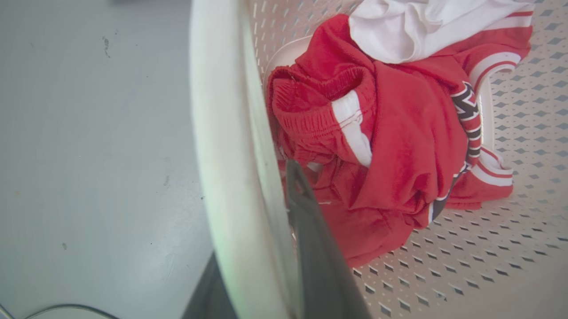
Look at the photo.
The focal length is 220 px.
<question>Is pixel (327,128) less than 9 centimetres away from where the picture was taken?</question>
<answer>No</answer>
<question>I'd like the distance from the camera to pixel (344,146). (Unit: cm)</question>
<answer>15.2 centimetres</answer>
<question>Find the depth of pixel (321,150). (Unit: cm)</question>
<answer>16.2 centimetres</answer>
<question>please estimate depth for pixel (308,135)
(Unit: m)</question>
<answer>0.153 metres</answer>
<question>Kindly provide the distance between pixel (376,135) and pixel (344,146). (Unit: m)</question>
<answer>0.023 metres</answer>
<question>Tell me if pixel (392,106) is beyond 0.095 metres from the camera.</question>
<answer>Yes</answer>
